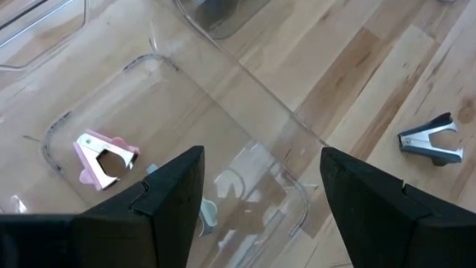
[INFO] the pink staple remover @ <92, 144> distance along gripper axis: 12.5 centimeters
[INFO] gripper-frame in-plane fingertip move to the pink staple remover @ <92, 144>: left: 14.1 centimeters, then down: 5.1 centimeters
